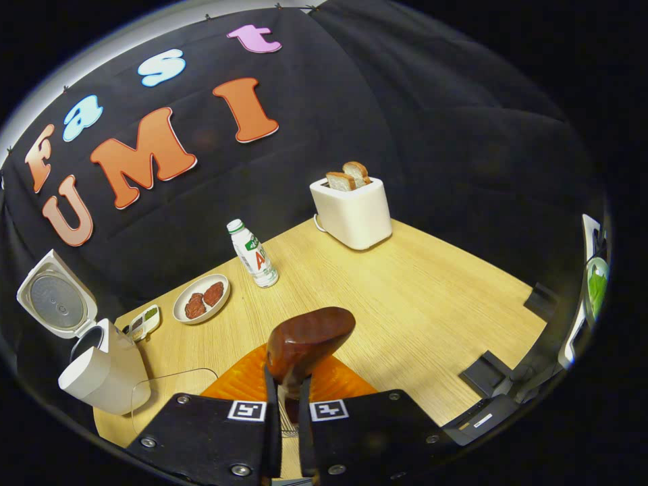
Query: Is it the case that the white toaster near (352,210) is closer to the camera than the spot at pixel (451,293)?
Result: No.
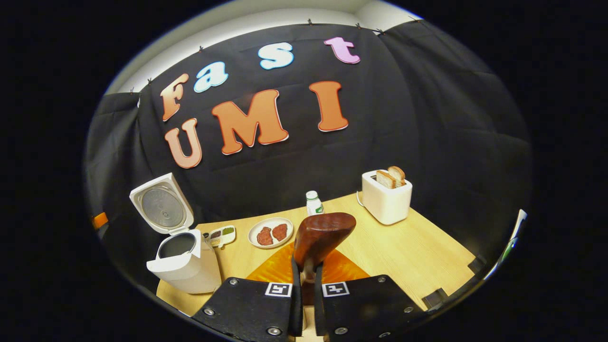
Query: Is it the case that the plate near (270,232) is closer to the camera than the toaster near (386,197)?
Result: No.
